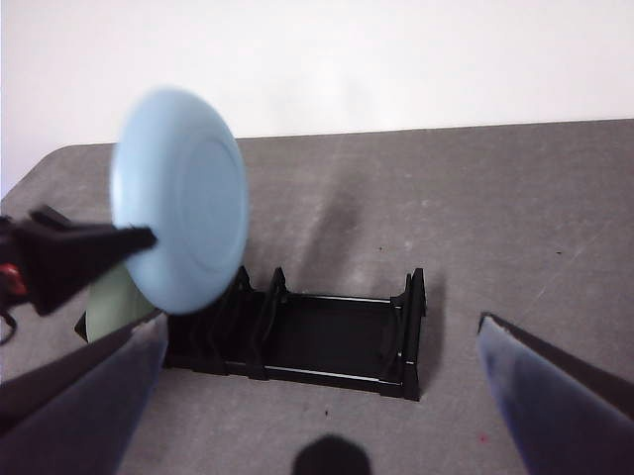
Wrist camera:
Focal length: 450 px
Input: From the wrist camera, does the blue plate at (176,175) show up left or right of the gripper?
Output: Left, as far as I can tell.
